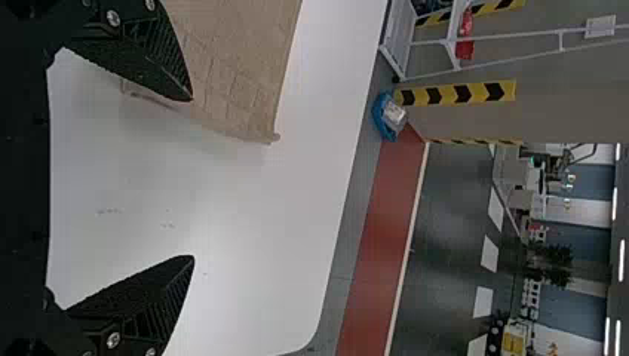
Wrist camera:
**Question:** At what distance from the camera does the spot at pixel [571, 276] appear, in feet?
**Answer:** 35.8

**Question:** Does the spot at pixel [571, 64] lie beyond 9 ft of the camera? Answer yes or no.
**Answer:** No.

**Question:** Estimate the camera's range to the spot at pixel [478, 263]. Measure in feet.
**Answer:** 18.6

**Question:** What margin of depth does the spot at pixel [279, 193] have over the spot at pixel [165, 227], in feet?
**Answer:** 0.4

